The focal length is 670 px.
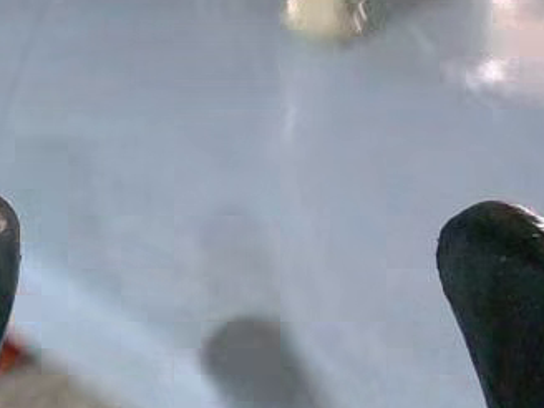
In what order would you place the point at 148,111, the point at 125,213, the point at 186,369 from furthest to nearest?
the point at 148,111, the point at 125,213, the point at 186,369

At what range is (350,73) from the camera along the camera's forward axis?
1.077 ft

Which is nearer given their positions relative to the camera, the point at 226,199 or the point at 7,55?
the point at 226,199

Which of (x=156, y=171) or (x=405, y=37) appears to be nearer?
(x=156, y=171)

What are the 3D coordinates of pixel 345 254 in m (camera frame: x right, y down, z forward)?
(0.022, 0.015, 0.212)

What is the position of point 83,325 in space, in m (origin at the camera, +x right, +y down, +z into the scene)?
(-0.053, 0.034, 0.186)

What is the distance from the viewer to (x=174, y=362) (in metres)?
0.173

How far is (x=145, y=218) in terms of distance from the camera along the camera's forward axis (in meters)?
0.215

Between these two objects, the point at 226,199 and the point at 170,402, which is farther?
the point at 226,199

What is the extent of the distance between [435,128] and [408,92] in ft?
0.111

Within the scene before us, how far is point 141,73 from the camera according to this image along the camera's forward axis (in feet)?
1.007

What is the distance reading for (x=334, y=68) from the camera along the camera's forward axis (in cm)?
33.0

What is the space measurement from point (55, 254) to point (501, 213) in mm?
138

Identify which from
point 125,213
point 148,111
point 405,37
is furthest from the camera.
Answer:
point 405,37

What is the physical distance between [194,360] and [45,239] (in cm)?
6.5

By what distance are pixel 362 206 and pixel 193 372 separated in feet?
0.298

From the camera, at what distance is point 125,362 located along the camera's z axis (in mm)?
182

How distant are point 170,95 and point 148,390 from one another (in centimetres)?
14.7

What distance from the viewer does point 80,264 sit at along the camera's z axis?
19.5 cm

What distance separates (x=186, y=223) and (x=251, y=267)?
0.029 m

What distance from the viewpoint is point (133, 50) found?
329mm

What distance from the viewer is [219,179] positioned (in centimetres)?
23.8

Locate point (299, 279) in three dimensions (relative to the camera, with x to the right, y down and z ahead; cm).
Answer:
(0.7, 2.2, 20.0)
